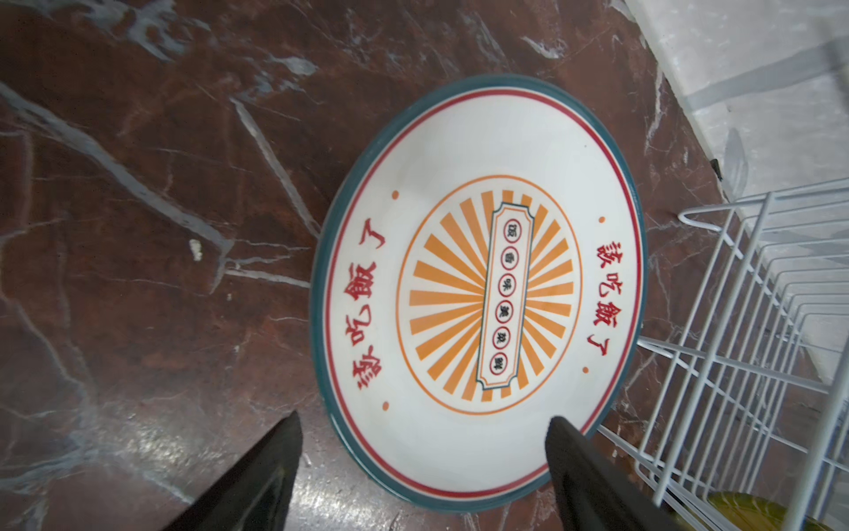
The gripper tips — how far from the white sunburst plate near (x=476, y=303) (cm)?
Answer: About 7.7 cm.
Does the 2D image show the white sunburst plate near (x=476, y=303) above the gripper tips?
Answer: Yes.
